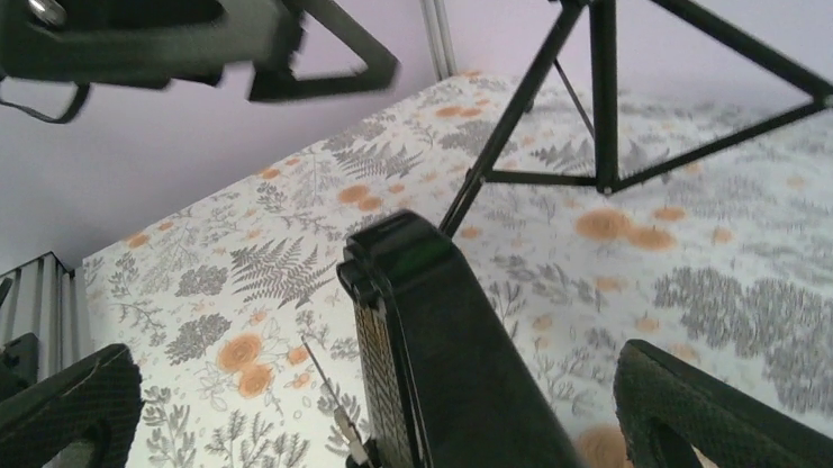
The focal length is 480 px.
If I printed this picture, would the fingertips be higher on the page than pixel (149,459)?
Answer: yes
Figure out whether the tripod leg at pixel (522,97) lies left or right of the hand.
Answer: right
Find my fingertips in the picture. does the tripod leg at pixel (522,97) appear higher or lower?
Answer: higher
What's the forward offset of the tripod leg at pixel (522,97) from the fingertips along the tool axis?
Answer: about 277 millimetres
